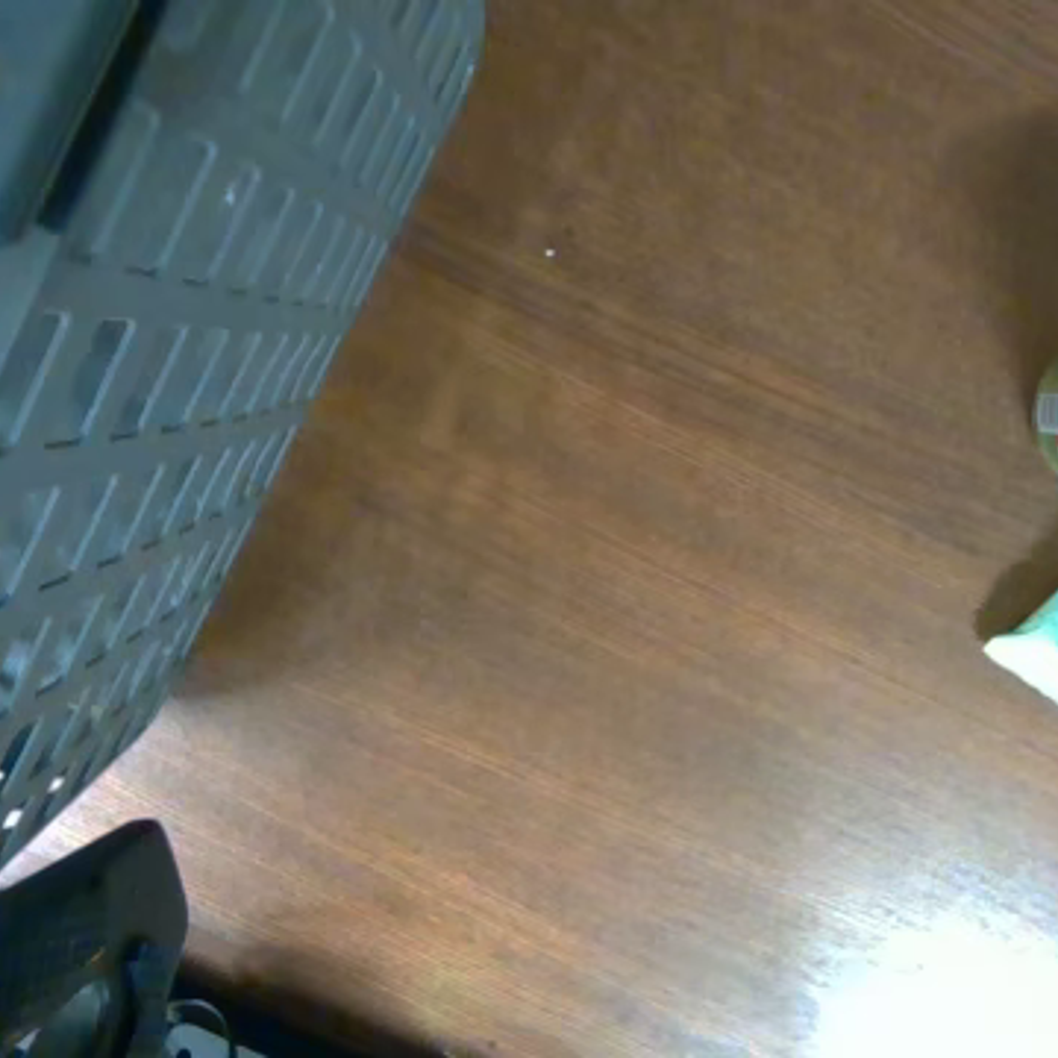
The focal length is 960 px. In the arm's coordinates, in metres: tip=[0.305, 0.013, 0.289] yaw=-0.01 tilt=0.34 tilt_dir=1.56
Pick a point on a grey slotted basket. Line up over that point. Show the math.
Grey slotted basket: at (89, 377)
Where the gripper would land: (655, 531)
Offset right in the image ≈ -0.109 m
Offset up in the image ≈ 0.052 m
Image right, in the arm's axes = (cos(yaw), sin(yaw)) = (cos(-0.01), sin(-0.01)) = (1.000, -0.010)
Image up, in the arm's axes = (-sin(yaw), cos(yaw)) = (0.010, 1.000)
Move = offset right * image right + offset up * image up = -0.109 * (1.000, -0.010) + 0.052 * (0.010, 1.000) = (-0.108, 0.053) m
New position = tip + move = (0.305, 0.013) + (-0.108, 0.053) = (0.197, 0.066) m
Distance to move = sqrt((-0.108)^2 + 0.053^2) = 0.120 m
Already lined up (within 0.02 m)? 0.120 >= 0.02, so no
